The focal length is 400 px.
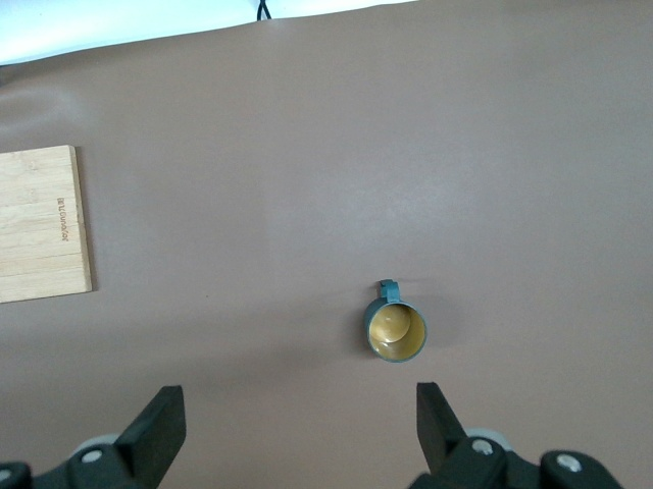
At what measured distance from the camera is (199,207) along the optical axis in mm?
638

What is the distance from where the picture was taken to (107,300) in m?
0.64

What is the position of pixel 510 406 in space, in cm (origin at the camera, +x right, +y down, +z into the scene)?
(29.1, 25.8, 62.7)

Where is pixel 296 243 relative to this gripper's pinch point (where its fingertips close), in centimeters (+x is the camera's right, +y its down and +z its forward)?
(-4.1, -6.3, 47.1)

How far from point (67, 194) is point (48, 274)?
0.432 feet

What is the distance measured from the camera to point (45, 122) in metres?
0.64

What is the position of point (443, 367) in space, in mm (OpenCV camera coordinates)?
(183, 194, 630)

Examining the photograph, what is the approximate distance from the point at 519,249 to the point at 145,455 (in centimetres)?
62.8

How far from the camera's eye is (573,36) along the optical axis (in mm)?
628

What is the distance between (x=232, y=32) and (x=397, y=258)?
45.5 cm

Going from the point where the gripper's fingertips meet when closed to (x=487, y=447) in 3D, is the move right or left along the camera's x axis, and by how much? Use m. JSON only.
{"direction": "right", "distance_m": 0.053}

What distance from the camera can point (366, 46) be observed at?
24.99 inches

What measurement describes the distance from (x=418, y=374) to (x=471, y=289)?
6.29 inches

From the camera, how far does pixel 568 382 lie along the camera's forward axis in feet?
2.05

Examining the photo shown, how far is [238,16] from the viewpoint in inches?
25.09

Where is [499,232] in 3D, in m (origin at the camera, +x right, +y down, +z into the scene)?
(0.273, -0.021, 0.629)

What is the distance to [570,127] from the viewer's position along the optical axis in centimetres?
62.8

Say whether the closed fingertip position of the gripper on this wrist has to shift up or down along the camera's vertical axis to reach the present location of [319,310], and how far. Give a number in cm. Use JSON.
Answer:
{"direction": "down", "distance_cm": 4.3}

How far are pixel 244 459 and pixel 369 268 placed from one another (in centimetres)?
37.1

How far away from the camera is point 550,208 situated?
2.060 ft

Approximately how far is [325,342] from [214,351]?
0.18 meters

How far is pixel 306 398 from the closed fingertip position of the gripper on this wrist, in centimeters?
50.6
